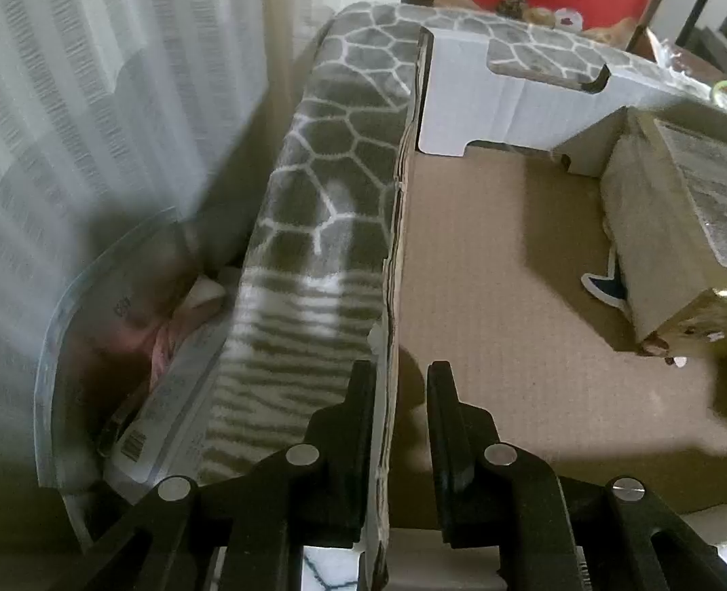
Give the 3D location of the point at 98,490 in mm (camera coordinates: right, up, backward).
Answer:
(-287, -211, -348)

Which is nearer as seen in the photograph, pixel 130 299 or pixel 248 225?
pixel 130 299

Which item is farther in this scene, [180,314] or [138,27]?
[180,314]

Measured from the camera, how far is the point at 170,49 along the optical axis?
26.4cm

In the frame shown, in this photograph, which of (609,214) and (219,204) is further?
(219,204)

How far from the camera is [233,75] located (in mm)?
313

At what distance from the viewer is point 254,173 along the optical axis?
43.1 centimetres

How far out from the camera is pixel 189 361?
44.1cm

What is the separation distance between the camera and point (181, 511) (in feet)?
0.210

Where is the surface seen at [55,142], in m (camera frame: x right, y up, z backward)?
(-0.228, 0.105, -0.229)

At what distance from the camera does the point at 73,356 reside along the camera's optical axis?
32.5cm

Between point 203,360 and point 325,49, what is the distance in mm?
346

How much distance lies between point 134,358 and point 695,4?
1.289 meters

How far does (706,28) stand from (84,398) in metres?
1.460

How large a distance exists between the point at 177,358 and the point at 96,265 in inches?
6.01

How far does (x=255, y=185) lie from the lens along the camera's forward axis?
1.462ft

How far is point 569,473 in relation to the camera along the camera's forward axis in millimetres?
123

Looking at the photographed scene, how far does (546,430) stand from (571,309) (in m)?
0.049

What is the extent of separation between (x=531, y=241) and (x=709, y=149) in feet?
0.303

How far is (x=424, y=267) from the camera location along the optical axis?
15.8cm

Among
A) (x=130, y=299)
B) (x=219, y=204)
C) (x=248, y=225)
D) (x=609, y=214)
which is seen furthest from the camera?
(x=248, y=225)

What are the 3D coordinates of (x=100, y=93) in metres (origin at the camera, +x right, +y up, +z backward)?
(-0.186, 0.134, -0.224)

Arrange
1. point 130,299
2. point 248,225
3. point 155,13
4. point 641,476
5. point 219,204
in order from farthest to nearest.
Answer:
point 248,225
point 219,204
point 130,299
point 155,13
point 641,476
